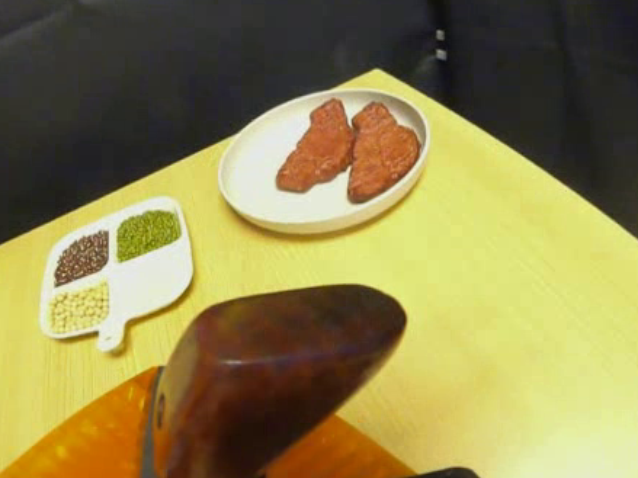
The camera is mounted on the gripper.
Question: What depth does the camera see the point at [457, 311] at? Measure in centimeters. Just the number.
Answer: 30.5

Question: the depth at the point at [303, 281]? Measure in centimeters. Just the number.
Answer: 35.6

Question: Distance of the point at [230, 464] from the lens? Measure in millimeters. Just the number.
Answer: 75

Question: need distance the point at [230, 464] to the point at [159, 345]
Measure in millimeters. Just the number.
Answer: 288

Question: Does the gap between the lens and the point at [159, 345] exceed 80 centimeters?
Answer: No

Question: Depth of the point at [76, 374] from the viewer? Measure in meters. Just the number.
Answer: 0.329

